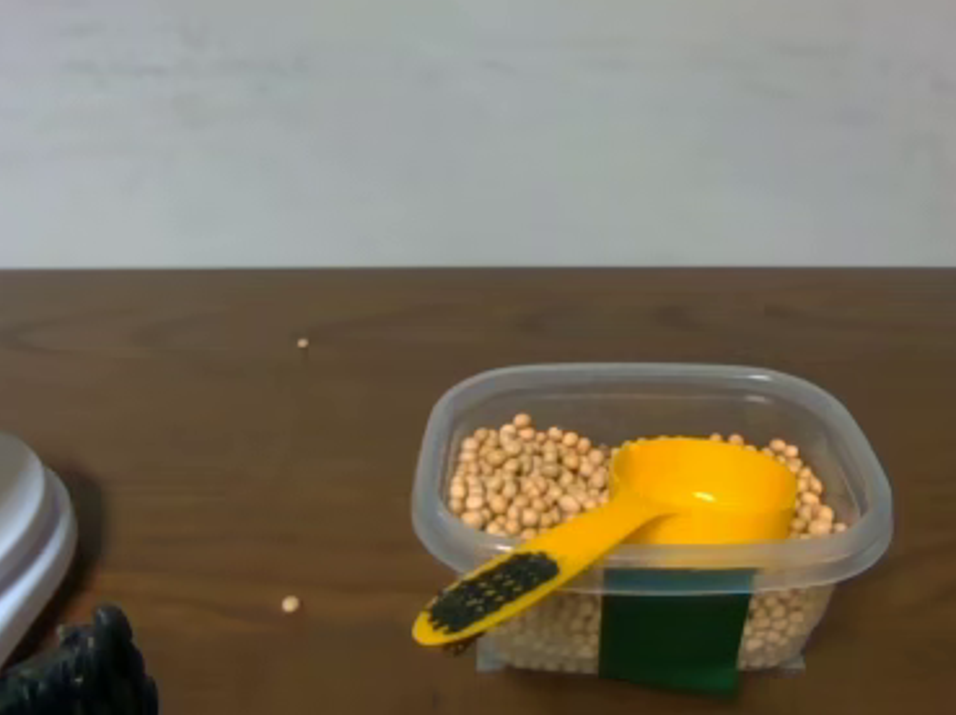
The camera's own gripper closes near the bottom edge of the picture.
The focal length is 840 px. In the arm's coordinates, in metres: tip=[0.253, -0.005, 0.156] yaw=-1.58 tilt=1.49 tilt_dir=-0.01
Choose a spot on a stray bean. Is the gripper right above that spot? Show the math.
Stray bean: pixel (291, 604)
Where the gripper would land: below the image
Gap right in the image ≈ -0.105 m
Gap up in the image ≈ 0.182 m
Image right, in the arm's axes = (cos(yaw), sin(yaw)) = (cos(-1.58), sin(-1.58)) = (-0.009, -1.000)
Image up, in the arm's axes = (-sin(yaw), cos(yaw)) = (1.000, -0.009)
Move = gap right × image right + gap up × image up = -0.105 × (-0.009, -1.000) + 0.182 × (1.000, -0.009) = (0.183, 0.103) m
Target = tip + move = (0.253, -0.005) + (0.183, 0.103) = (0.436, 0.098) m
Distance to move = √(0.183² + 0.103²) = 0.210 m
Lined up (within 0.02 m)? 0.210 ≥ 0.02, so no
